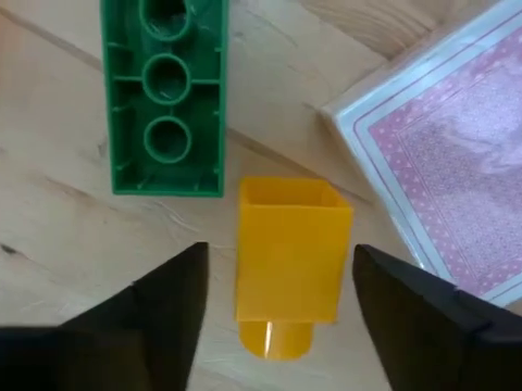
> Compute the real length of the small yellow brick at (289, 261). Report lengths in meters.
~0.059 m
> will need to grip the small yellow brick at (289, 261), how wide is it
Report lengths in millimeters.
~30 mm
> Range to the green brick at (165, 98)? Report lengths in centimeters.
~9.5 cm
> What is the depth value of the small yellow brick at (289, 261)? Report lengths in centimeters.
~9.8 cm
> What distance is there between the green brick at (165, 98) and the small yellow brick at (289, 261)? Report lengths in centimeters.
~5.6 cm
